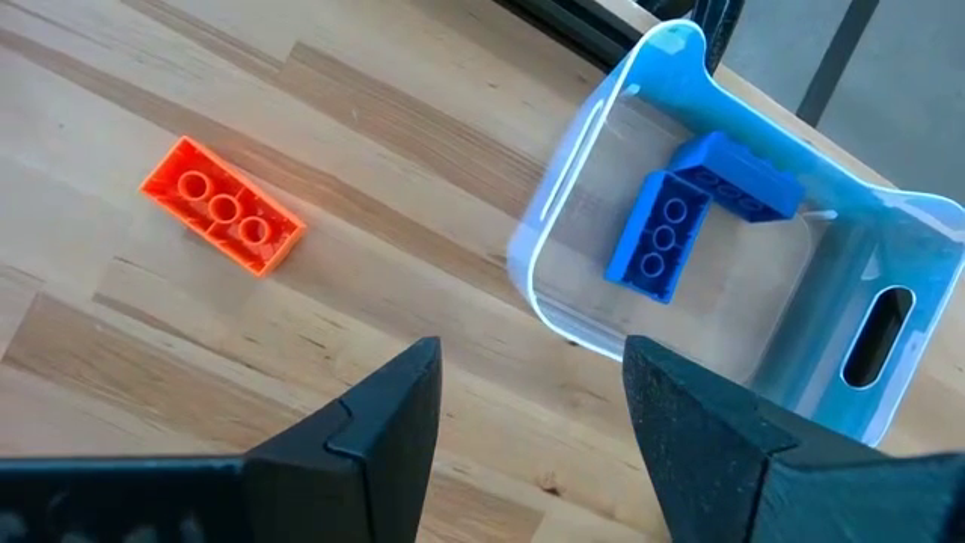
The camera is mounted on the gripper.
Prompt: The blue block at (671, 205): left or right of the hand? Answer in JSON.
Response: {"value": "right"}

Prompt: Determine the left-right offset of the orange block at (196, 187) from the fingertips. I need it in cm. Answer in JSON. Positive means right.
Response: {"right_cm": -15}

Prompt: Along the tool's pointing axis, how far past the tip is the orange block at (196, 187)? I need it in cm. Answer in JSON.
Response: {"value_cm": 13}

Prompt: I want to point straight at the orange block at (196, 187). In my camera view, up or down? Answer in JSON.
Response: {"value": "up"}

Prompt: how far ahead along the gripper direction is the blue block at (671, 205)
I need it in cm. Answer in JSON.
Response: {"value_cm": 17}

